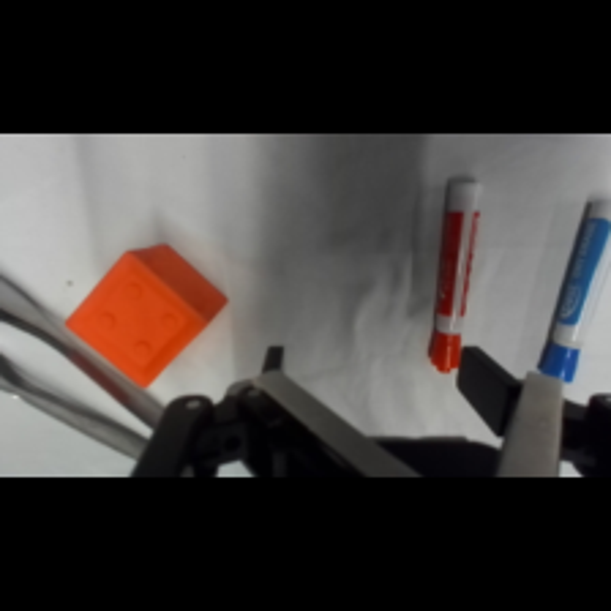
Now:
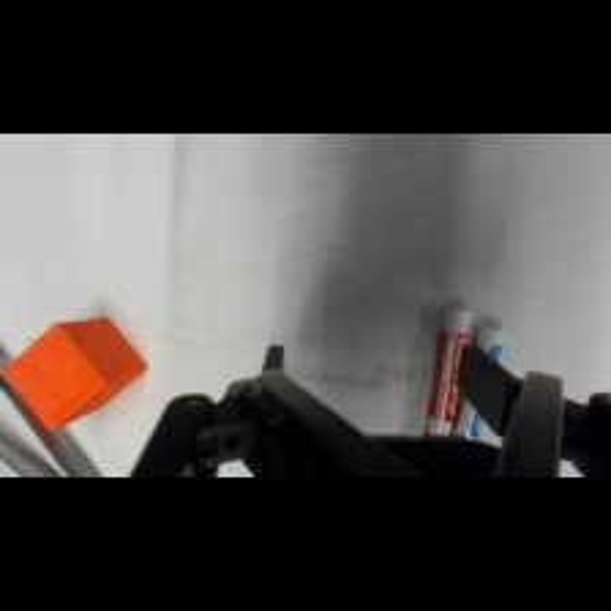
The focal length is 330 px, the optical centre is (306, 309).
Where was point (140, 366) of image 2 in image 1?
[219, 300]
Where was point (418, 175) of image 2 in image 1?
out of view
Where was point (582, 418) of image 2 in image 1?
on the gripper
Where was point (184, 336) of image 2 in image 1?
[268, 257]
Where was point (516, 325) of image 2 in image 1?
out of view
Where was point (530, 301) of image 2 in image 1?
out of view
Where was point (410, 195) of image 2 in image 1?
out of view
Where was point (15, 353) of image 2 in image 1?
[51, 304]
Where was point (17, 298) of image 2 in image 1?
[37, 233]
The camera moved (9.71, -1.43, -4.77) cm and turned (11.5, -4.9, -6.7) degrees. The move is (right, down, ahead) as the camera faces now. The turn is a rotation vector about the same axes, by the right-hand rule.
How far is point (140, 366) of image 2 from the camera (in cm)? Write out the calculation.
Same point in image 1: (219, 300)
Lens distortion: small
Without the rotation = (219, 300) rotated by (-11.5, 4.9, 6.7) degrees = (246, 358)
Shift in x = 246 - 140 = 106 px
Pixels from centre = 246 - 306 = -60 px
Depth = (focal length · move right - pixels from centre · move ahead) / shift = (330 · 9.71 - (-60) · (-4.77)) / 106 = (3204.3 - 286.2) / 106 = 2918.1 / 106 = 27.5 cm
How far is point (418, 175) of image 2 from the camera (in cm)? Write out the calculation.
Same point in image 1: out of view, so can't triangulate
Depth by eye ≈ 25.3 cm
